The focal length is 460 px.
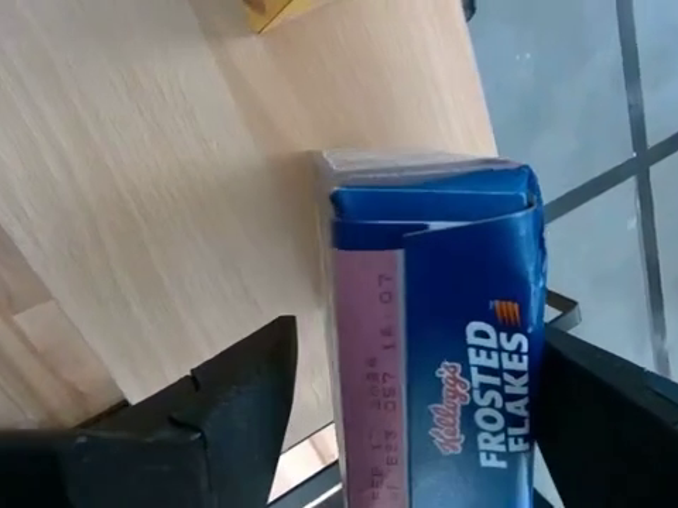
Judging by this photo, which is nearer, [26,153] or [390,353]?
[390,353]

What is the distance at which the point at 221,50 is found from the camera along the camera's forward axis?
16.7 cm

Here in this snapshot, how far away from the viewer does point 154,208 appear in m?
0.173

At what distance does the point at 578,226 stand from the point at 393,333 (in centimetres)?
177.7

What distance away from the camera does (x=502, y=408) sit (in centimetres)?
7.8

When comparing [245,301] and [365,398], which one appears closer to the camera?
[365,398]

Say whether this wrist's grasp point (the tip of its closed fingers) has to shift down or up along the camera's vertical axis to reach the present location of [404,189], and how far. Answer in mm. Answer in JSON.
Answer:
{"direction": "up", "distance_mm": 29}

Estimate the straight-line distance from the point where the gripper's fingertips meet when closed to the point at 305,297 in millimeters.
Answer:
100

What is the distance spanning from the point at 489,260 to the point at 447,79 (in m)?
0.151

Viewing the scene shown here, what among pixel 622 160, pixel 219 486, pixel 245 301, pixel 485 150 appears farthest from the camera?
pixel 622 160

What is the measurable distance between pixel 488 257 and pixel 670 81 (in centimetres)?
203.9

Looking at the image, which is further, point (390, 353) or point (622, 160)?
point (622, 160)

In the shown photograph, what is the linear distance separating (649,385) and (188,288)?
0.524 feet

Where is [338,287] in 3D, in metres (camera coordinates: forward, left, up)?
(0.077, 0.000, -0.006)

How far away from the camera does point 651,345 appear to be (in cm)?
199.4

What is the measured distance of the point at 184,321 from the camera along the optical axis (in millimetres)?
187

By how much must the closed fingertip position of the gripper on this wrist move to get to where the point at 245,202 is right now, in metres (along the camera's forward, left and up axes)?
(0.076, 0.054, 0.039)

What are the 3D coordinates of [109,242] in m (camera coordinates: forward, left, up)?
(0.171, 0.083, 0.004)

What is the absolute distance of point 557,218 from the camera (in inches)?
62.08

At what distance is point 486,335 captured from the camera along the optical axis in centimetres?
7.6

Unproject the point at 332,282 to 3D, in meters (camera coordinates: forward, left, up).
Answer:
(0.078, 0.001, -0.005)

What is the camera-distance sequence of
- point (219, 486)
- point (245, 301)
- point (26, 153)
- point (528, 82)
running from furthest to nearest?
point (528, 82) → point (245, 301) → point (26, 153) → point (219, 486)

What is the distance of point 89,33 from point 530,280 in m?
0.158

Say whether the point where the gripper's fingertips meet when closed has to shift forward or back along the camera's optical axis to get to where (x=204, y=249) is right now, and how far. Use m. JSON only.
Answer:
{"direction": "forward", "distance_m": 0.075}

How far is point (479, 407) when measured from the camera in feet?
0.257

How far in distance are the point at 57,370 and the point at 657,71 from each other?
196.7cm

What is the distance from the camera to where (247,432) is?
74mm
